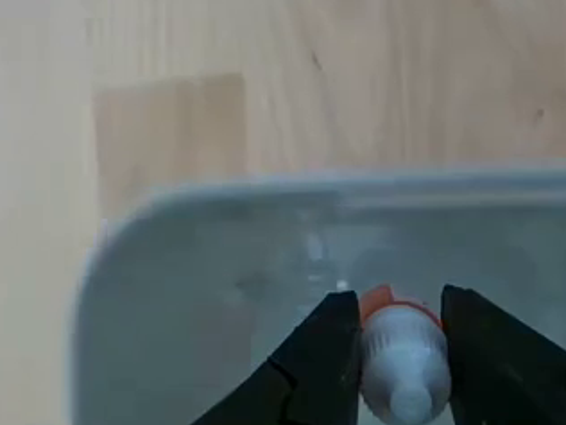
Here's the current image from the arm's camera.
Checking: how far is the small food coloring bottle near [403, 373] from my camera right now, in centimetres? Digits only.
8.4
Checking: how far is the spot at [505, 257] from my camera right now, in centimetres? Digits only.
14.4
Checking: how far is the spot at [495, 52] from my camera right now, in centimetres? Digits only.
15.4
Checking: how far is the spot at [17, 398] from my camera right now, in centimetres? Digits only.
19.2
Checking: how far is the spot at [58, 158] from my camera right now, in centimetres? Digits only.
19.0
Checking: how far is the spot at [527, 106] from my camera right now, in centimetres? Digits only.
15.1
